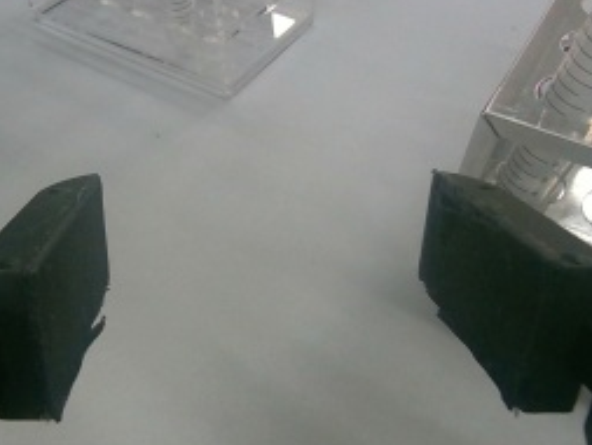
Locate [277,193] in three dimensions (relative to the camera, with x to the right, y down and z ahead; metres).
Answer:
(-0.008, -0.012, 0.210)

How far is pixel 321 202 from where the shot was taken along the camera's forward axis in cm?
20.7

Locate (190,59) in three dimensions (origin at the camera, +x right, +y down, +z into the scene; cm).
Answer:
(-5.5, -8.5, 25.9)

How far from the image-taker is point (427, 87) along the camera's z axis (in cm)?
25.5

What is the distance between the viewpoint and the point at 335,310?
0.18 meters

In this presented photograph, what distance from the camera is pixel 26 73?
0.26 metres

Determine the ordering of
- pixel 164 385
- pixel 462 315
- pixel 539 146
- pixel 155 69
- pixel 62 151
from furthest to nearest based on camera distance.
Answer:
pixel 155 69, pixel 62 151, pixel 164 385, pixel 539 146, pixel 462 315

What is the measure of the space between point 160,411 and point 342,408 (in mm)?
56

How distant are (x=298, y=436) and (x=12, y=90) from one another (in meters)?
0.22

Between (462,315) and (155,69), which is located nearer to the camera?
(462,315)

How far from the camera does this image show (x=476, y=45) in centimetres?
27.7

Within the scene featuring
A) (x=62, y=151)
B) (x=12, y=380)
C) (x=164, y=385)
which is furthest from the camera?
(x=62, y=151)

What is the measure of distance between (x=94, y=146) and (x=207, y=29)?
0.07 metres

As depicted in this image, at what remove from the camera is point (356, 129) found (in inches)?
9.24

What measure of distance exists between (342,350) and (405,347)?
0.02m

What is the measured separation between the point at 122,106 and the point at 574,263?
21.7 centimetres

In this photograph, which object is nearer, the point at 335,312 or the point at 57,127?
the point at 335,312

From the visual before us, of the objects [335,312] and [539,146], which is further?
[335,312]

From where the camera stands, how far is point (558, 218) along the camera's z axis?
5.91 inches

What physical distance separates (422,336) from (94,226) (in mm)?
119

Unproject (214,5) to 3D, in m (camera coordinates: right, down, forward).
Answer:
(-0.034, -0.091, 0.208)

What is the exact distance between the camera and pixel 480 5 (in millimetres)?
301

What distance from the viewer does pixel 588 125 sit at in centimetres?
13.0
